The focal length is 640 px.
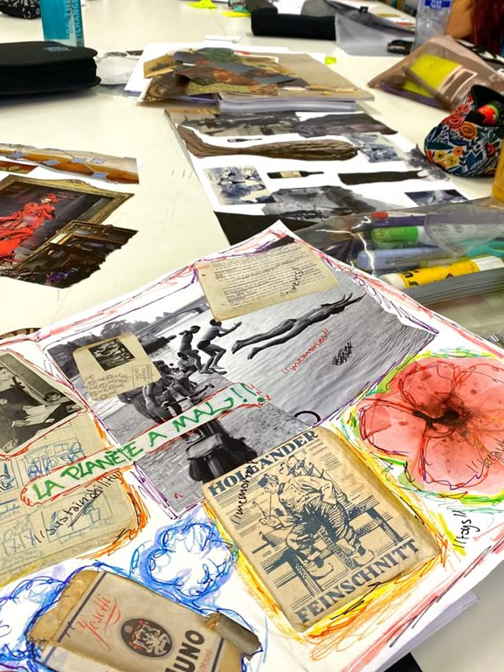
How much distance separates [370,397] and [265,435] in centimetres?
8

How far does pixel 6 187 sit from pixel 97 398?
413 millimetres

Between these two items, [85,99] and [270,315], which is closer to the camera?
[270,315]

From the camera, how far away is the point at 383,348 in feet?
1.61

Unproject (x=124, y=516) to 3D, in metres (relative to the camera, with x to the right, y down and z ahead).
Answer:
(-0.07, 0.10, 0.37)

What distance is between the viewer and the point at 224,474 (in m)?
0.39

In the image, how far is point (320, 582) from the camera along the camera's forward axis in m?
0.34

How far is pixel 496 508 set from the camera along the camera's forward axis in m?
0.38

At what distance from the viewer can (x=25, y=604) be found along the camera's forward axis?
1.06ft

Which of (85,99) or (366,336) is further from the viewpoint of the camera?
(85,99)

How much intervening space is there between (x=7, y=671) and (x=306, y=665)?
0.45ft

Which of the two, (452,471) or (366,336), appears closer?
(452,471)

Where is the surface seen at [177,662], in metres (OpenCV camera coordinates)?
(-0.03, 0.15, 0.31)

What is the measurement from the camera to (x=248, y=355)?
489 millimetres

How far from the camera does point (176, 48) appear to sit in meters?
1.27

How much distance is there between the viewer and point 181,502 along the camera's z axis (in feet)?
1.24

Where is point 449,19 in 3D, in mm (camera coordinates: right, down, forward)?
(495, -793, 1554)

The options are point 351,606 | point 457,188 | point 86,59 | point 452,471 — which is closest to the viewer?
point 351,606

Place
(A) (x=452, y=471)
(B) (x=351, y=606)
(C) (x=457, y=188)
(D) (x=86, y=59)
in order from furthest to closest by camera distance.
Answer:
(D) (x=86, y=59) → (C) (x=457, y=188) → (A) (x=452, y=471) → (B) (x=351, y=606)

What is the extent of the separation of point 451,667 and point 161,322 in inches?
12.3

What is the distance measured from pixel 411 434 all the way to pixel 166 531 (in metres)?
0.17

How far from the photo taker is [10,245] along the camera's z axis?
0.64m

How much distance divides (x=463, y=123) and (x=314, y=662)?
2.34 feet
